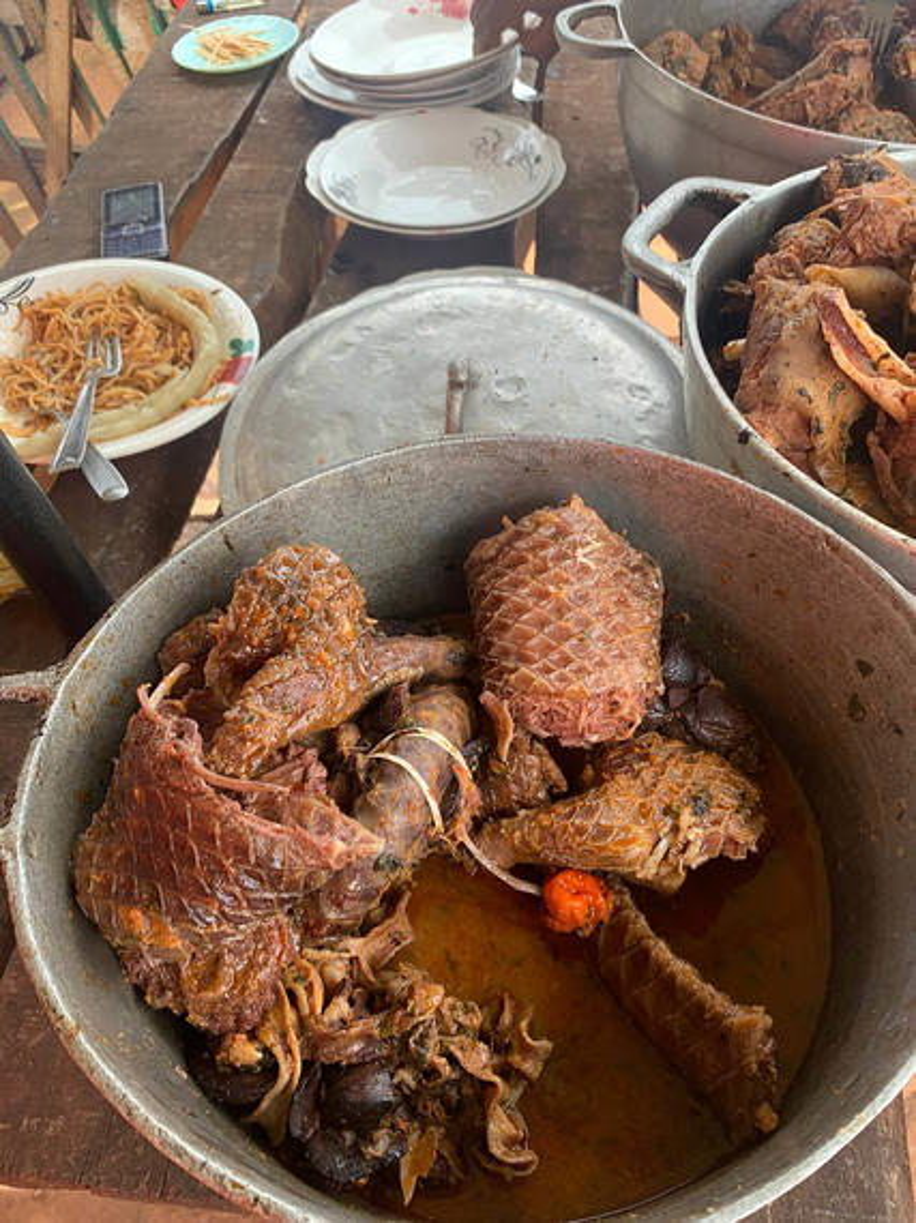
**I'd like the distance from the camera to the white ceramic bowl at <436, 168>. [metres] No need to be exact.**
1.09

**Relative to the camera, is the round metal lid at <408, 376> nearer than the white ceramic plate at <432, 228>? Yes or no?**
Yes.

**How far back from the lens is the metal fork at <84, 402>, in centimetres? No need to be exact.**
86

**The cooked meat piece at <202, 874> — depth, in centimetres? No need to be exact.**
55

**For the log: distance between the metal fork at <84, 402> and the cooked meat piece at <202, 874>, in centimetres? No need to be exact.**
45

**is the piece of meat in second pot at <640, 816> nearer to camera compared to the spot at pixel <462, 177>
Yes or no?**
Yes.

